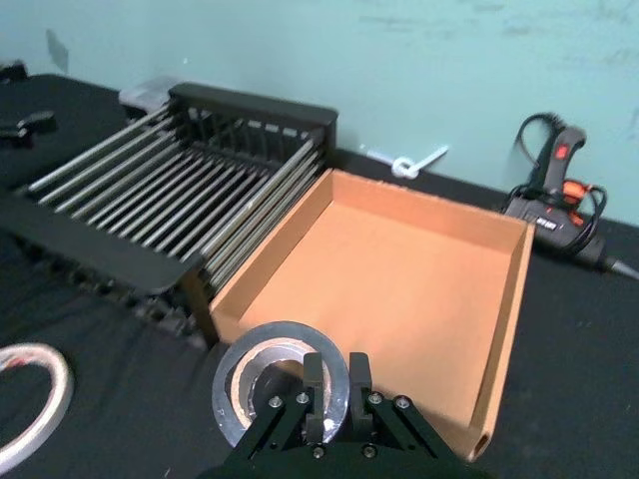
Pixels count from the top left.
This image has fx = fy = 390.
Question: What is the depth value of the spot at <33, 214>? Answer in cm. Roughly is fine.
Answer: Maybe 30 cm.

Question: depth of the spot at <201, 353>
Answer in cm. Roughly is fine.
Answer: The depth is 30 cm.

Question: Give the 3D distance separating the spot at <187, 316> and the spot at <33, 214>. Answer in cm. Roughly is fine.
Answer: It comes to 14 cm.

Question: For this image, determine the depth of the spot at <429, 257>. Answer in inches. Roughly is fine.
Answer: Maybe 14 in.

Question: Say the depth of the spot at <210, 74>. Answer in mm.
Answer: Somewhere near 561 mm.

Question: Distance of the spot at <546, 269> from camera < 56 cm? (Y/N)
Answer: Y

